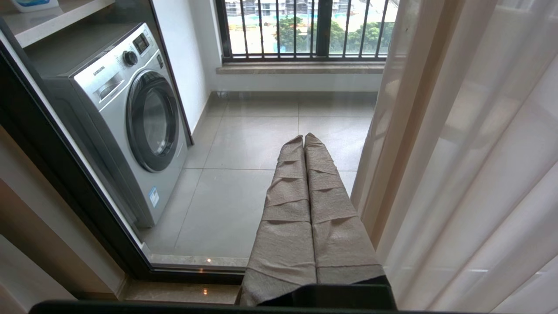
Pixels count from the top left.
Depth comparison of the spot at [90, 184] and the spot at [341, 127]: the farther is the spot at [341, 127].
The distance between the camera and the spot at [294, 56] comes out to 6.6 ft.
From the camera's viewpoint, the farther of the spot at [202, 162] and the spot at [96, 129] is the spot at [202, 162].
In the real scene, the spot at [96, 129] and the spot at [18, 82] are separated by 1.3 ft, point to point.
Between the spot at [90, 184] and the spot at [202, 162], the distance is 2.8 ft.
The vector from the spot at [341, 127] to the spot at [294, 56] has a length of 2.1 ft.
The spot at [197, 179] sits 5.2 ft from the camera.
The spot at [18, 82] appears at a camera distance of 2.0 ft.
